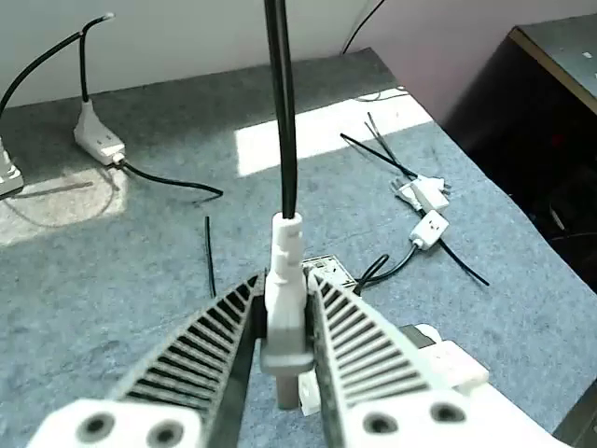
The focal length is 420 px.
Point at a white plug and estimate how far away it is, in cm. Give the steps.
Position in the image: (94, 137)
Opposite edges: (80, 146), (105, 127)
Size in the image = √((105 − 80)² + (146 − 127)²) = 31 px
Physical size ≈ 3.5 cm
Distance from the camera = focal length × physical size / size in the image = 420 × 3.5 / 31 = 47.4 cm
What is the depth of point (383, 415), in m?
0.075
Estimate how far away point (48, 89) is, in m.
0.518
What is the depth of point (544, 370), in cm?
48.7
